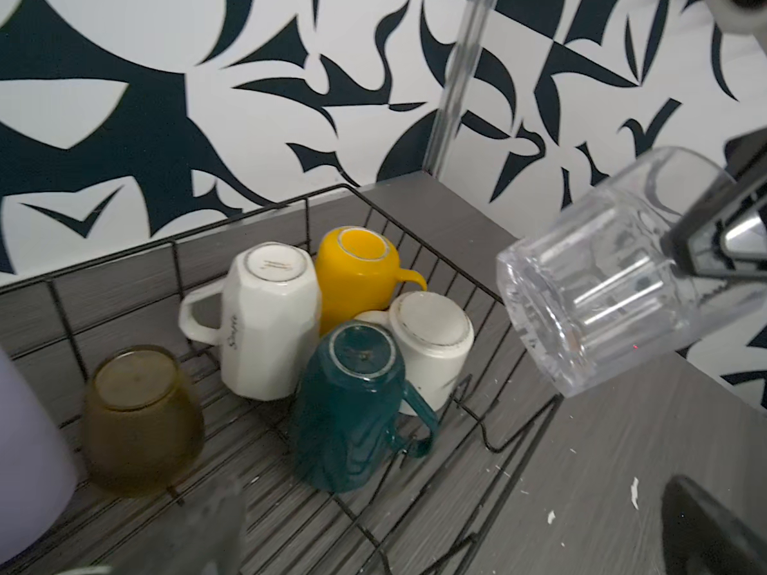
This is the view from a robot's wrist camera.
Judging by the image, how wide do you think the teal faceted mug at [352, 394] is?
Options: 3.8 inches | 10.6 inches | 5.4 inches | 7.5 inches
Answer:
3.8 inches
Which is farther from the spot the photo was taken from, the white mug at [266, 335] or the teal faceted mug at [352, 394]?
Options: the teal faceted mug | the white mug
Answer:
the white mug
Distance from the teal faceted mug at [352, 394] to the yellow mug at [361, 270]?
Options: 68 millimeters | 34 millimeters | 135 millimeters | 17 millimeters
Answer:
135 millimeters
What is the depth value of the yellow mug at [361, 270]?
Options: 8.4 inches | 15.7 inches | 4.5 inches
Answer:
15.7 inches
